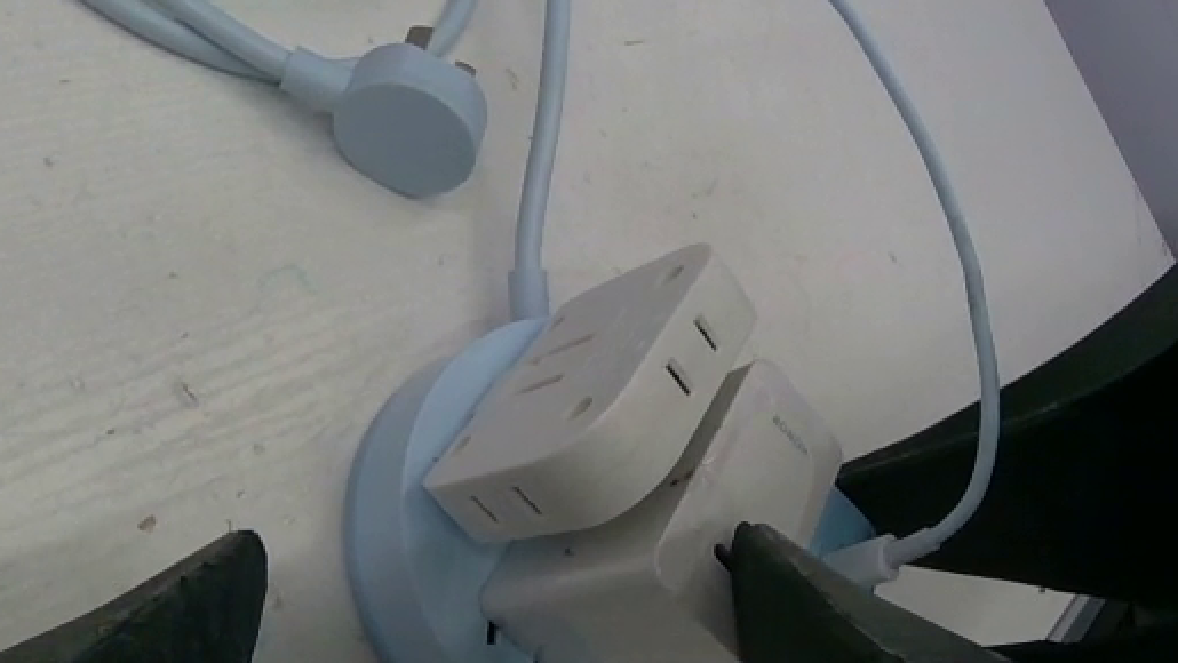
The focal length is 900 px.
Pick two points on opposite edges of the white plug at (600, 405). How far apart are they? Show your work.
True size ≈ 6.8 cm
Edge pixels: (486, 540), (722, 263)
Size in the image = √((722 − 486)² + (540 − 263)²) = 364 px
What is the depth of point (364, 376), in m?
0.216
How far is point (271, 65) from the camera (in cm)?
21.2
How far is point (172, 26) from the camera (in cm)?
20.7
